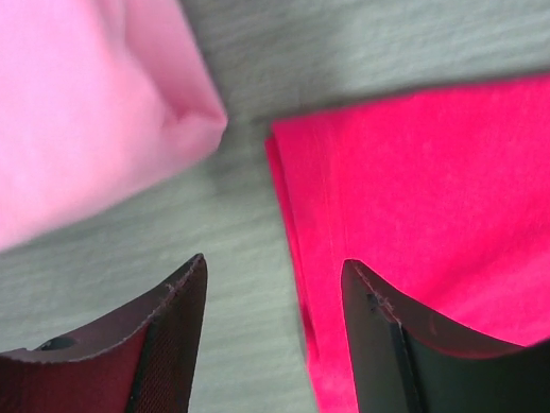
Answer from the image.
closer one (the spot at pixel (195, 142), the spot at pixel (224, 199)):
the spot at pixel (195, 142)
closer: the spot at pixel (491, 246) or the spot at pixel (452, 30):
the spot at pixel (452, 30)
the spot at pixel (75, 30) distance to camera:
10.5 cm
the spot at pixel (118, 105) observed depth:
11.1 cm
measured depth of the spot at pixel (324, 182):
16.8 cm
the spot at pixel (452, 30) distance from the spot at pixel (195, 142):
9.7 cm
